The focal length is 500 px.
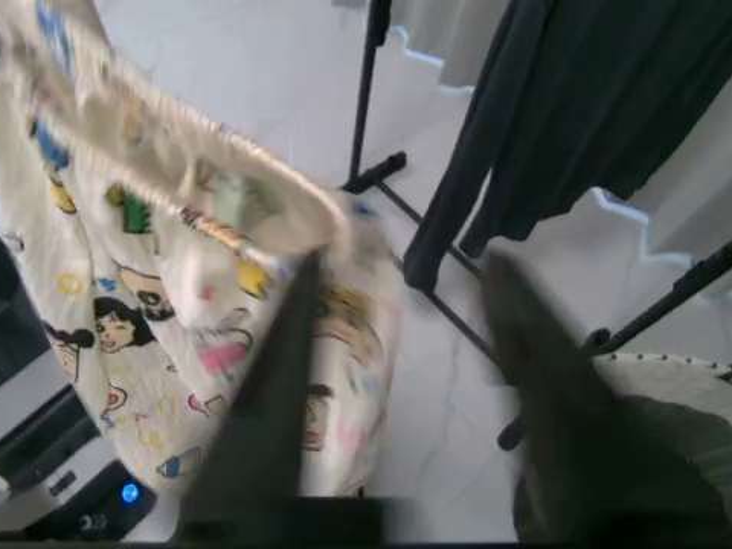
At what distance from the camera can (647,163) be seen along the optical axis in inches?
35.20

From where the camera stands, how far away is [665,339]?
1.229 meters

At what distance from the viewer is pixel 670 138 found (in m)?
0.848

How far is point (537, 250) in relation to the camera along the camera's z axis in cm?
132.0

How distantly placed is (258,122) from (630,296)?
1.133 m

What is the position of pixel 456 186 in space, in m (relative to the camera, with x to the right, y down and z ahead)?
(0.132, -0.127, 0.717)

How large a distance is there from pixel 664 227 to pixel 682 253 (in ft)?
0.287

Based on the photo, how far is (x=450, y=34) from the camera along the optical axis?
154.7 centimetres

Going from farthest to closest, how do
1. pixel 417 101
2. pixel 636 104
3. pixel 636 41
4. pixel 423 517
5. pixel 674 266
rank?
1. pixel 417 101
2. pixel 674 266
3. pixel 423 517
4. pixel 636 104
5. pixel 636 41

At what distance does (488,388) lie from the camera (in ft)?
3.633

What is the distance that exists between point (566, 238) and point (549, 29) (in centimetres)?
88.2

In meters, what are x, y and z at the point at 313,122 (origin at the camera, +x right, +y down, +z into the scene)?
(-0.156, -0.452, 1.470)

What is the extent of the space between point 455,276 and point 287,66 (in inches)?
35.07

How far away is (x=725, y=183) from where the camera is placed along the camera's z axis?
1.105 m

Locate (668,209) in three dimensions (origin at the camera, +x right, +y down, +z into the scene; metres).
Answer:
(0.794, -0.170, 1.286)

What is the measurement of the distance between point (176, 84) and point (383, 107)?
0.631m

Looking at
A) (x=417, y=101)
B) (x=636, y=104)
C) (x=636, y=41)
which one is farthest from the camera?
(x=417, y=101)

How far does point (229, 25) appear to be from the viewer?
5.415 ft

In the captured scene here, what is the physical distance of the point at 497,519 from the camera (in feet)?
3.188

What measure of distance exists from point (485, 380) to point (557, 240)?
18.75 inches

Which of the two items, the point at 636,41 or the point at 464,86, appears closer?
the point at 636,41

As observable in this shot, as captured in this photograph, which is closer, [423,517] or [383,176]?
[423,517]

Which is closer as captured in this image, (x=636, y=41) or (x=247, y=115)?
(x=636, y=41)
